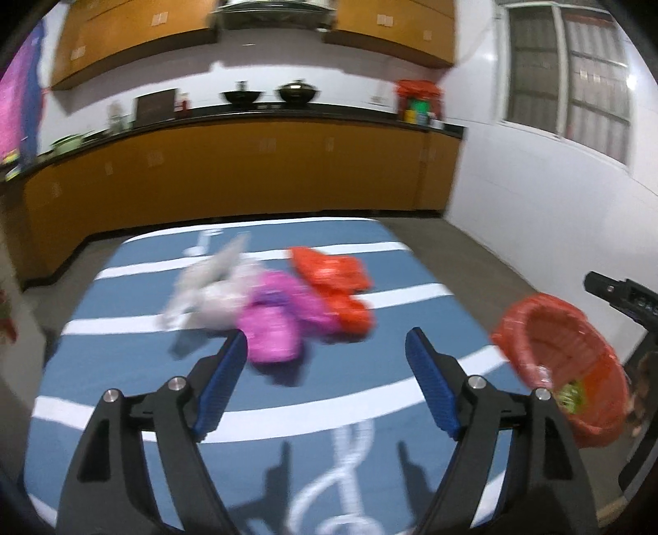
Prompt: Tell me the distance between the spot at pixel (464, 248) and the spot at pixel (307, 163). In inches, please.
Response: approximately 49.8 in

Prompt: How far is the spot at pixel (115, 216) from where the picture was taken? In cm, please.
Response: approximately 131.6 cm

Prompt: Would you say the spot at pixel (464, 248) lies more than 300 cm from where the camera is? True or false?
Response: false

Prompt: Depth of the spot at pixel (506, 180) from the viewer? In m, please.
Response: approximately 1.385 m

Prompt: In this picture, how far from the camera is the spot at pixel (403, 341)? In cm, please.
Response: approximately 25.6 cm

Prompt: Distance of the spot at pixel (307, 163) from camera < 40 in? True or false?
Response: false

